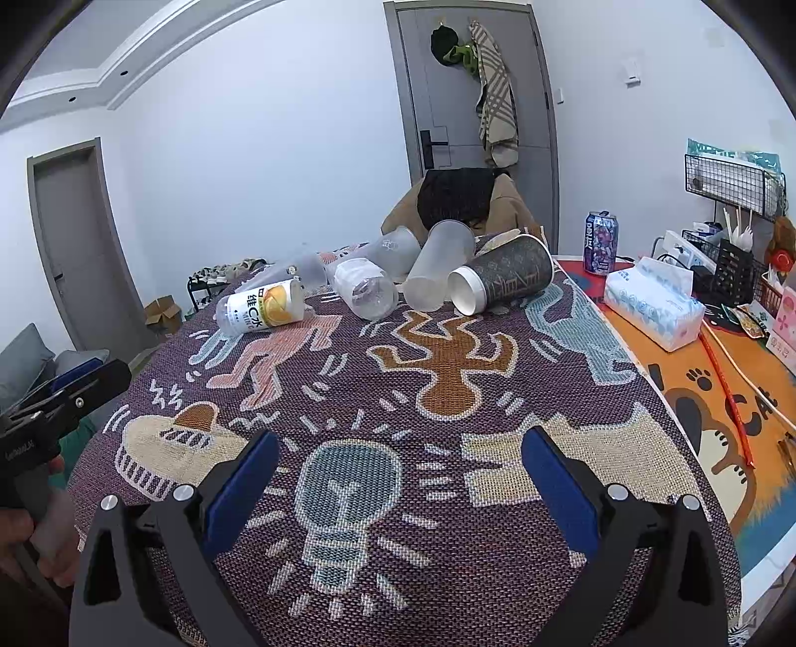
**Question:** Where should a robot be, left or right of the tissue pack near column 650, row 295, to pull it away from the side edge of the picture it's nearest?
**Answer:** Left

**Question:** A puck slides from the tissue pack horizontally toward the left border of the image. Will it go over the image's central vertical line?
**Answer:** Yes

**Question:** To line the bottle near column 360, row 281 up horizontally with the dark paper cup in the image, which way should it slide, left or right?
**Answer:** Right

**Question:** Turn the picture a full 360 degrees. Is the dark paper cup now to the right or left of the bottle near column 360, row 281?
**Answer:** Right

